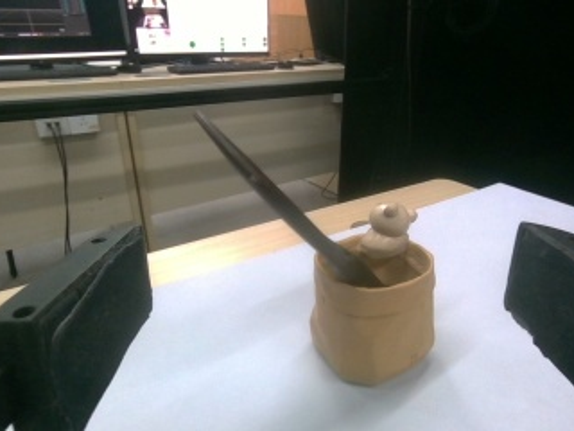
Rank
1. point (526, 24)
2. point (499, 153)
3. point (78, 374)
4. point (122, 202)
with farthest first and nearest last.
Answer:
point (122, 202), point (499, 153), point (526, 24), point (78, 374)

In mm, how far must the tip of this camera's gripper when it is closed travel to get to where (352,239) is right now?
164

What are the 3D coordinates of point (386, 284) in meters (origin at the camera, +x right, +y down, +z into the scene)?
(0.074, 0.051, 0.290)

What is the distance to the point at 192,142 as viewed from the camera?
4.826 ft

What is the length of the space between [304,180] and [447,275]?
70.10 inches

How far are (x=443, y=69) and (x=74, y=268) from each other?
1.46 m

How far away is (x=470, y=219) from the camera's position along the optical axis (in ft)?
1.55

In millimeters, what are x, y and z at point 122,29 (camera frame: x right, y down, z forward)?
(-628, -710, 1483)

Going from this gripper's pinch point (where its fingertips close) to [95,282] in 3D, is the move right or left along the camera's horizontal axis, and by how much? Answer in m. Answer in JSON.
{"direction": "left", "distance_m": 0.046}

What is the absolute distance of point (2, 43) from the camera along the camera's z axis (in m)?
1.34

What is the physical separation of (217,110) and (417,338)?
4.475 ft

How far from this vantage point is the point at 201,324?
304mm

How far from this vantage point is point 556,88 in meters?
1.00

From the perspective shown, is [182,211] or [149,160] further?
[182,211]

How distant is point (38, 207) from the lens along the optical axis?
1225 millimetres

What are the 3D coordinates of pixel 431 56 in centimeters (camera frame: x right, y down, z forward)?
(50.3, -55.4, 134.9)

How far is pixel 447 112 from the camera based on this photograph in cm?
133.0

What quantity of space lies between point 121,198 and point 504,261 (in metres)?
1.28

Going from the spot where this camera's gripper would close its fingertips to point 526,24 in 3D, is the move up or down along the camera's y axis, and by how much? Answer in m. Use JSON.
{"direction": "up", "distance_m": 0.526}

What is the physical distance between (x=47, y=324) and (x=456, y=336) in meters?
0.29

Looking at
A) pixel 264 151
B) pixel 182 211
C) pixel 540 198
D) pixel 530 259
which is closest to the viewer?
pixel 530 259

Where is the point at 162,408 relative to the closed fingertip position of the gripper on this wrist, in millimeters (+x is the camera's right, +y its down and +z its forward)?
(-86, 110, 122)

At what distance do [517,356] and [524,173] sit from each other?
1.01 meters

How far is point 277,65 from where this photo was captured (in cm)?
172.6

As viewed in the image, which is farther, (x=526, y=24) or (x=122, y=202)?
(x=122, y=202)

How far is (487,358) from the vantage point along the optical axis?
27.2 centimetres
